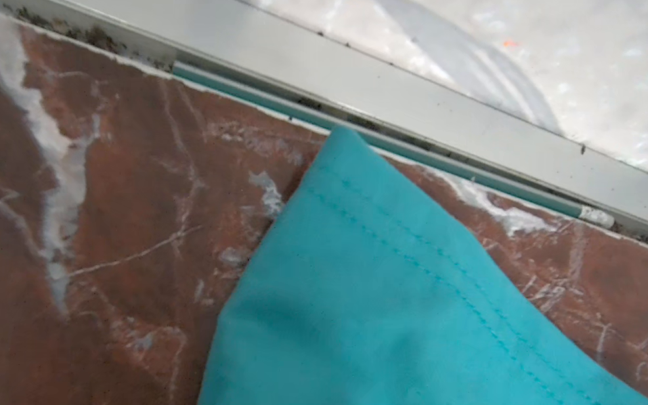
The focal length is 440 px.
Relative to the surface at (194, 186), how far back does the surface at (597, 240) sit?
=> around 6.0 centimetres
Relative to the surface at (441, 381), how far back does the surface at (576, 157) sit?
=> around 8.2 centimetres
Relative to the surface at (332, 167), how far back does the aluminium frame rail seen at (308, 41) sit?
=> around 3.4 centimetres
Depth to the surface at (320, 331), please.
=> around 10.7 centimetres
